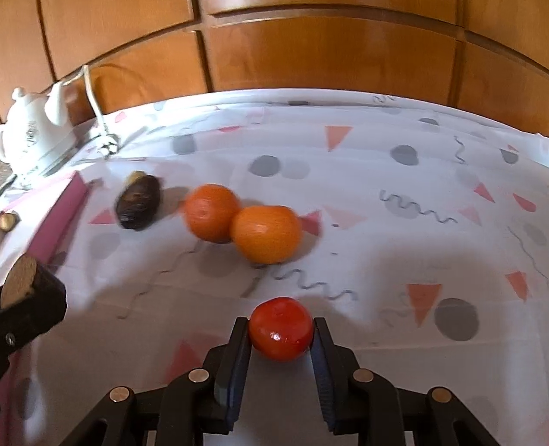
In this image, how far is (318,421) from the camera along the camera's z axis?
3.63 inches

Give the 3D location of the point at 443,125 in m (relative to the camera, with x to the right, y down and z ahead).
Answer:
(0.235, -0.145, 0.301)

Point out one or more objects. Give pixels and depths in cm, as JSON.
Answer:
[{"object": "red tomato", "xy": [281, 328], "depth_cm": 9.9}, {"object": "patterned cloth", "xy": [457, 254], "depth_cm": 15.5}]

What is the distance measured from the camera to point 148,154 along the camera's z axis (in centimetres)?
28.8

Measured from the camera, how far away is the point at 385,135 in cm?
24.0

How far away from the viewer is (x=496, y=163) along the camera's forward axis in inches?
8.31

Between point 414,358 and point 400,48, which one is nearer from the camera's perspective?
point 414,358

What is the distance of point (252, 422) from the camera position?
0.306 ft

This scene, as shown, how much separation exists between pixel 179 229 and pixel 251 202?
0.062 m

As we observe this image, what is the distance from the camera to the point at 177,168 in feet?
0.857

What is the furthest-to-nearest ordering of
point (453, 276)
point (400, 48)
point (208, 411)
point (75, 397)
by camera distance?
point (400, 48), point (453, 276), point (75, 397), point (208, 411)

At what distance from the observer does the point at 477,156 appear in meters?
0.218

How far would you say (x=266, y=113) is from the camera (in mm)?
343

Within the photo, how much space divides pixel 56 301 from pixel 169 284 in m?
0.077

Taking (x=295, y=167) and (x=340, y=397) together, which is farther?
(x=295, y=167)

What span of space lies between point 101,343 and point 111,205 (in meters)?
0.147

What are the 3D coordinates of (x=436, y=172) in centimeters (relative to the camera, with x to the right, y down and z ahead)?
(15.8, -5.4, 22.4)

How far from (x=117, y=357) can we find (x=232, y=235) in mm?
103
